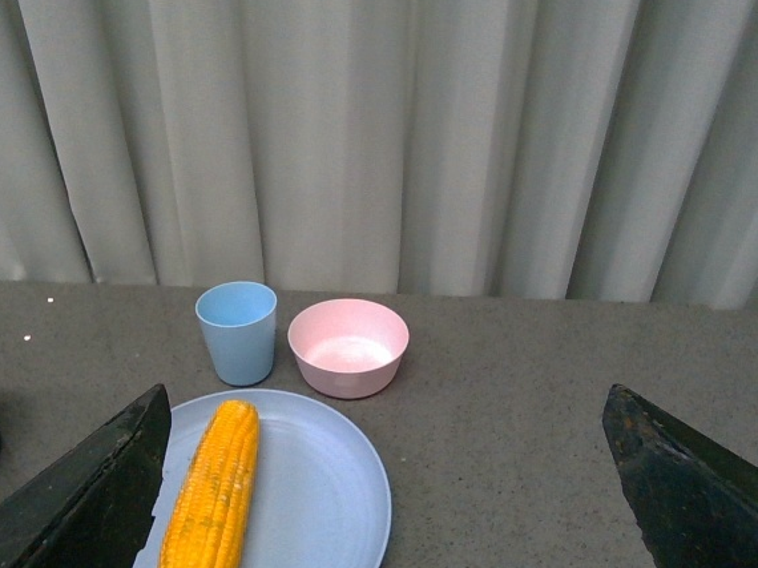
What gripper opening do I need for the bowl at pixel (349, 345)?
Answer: Roughly 11.5 cm.
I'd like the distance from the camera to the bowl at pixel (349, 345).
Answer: Roughly 57.8 cm.
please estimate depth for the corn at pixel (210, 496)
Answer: Close to 35.8 cm.
